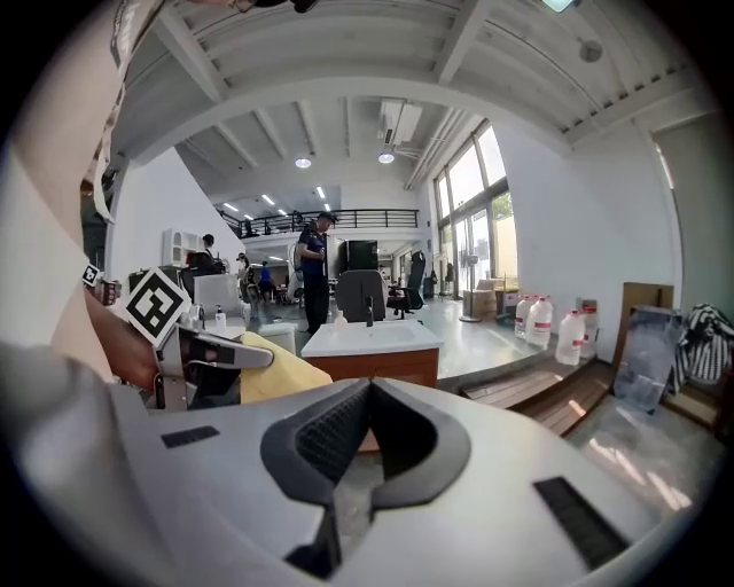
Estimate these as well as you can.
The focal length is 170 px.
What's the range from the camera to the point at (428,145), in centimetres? 409.9
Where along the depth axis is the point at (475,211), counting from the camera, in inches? 147.5
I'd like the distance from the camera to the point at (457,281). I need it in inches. 188.5
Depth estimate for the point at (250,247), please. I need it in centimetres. 581.7
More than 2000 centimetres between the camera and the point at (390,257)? No.
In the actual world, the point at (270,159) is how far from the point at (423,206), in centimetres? 649.8
